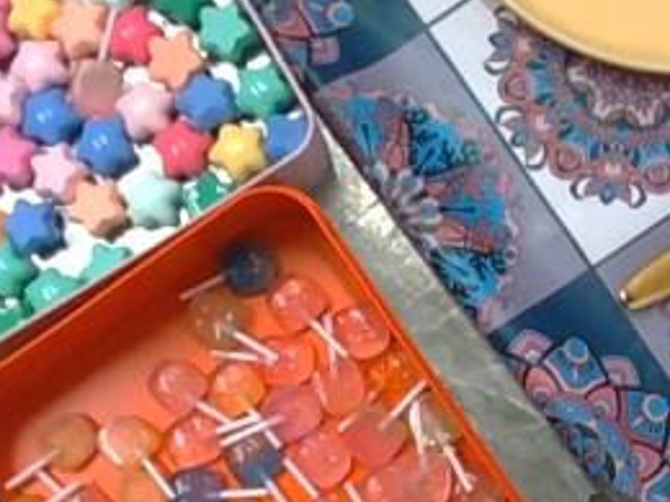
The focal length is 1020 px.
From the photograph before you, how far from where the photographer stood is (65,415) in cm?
40.0

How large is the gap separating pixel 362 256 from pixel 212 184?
65 mm

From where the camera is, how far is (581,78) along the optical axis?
40.9cm

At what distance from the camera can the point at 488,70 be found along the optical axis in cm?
41.3

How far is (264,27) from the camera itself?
0.412 meters

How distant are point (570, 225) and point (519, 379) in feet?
0.209

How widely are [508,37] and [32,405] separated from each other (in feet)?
0.787

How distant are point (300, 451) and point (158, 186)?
0.118m

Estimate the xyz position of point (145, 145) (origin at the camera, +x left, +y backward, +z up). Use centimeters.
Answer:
(7.7, -41.7, 4.2)

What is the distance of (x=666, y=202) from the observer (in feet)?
1.298

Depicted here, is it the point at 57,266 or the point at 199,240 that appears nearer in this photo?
the point at 199,240

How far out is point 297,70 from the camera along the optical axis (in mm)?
408

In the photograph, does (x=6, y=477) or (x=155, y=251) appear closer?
(x=155, y=251)

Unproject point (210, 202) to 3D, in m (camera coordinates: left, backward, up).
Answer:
(0.049, -0.402, 0.018)

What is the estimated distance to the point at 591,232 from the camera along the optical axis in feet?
1.305

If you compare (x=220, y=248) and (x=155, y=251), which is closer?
(x=155, y=251)

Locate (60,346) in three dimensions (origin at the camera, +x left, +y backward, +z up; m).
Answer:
(0.104, -0.379, -0.036)

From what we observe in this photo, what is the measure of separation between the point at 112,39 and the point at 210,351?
131 mm

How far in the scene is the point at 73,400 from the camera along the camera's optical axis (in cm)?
40.3

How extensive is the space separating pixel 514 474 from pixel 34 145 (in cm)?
23.2

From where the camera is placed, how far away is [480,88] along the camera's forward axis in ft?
1.352
